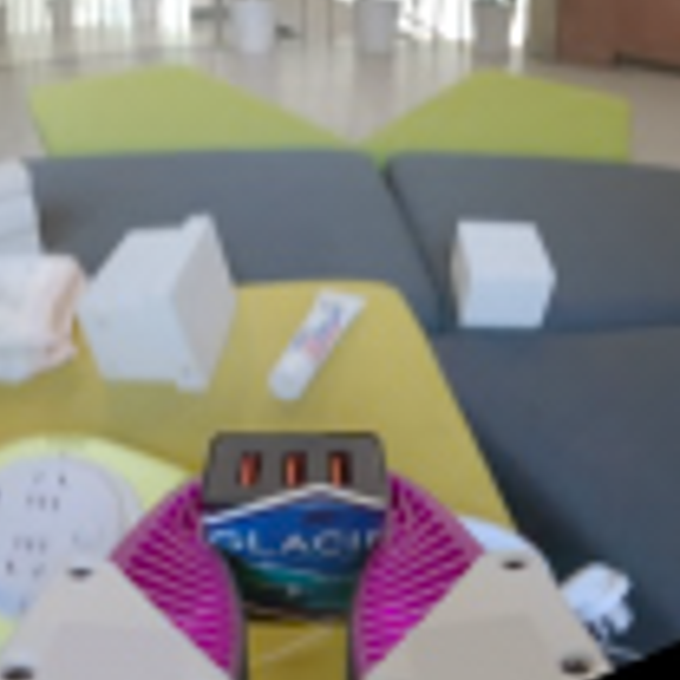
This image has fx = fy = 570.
From where the picture was taken, the spot at pixel <101, 369> is about 366 millimeters away.
From the viewpoint of this photo, the spot at pixel <447, 68> is 3372 millimeters away.
Of the spot at pixel <428, 179> and the spot at pixel <637, 140>, the shallower in depth is the spot at pixel <428, 179>.
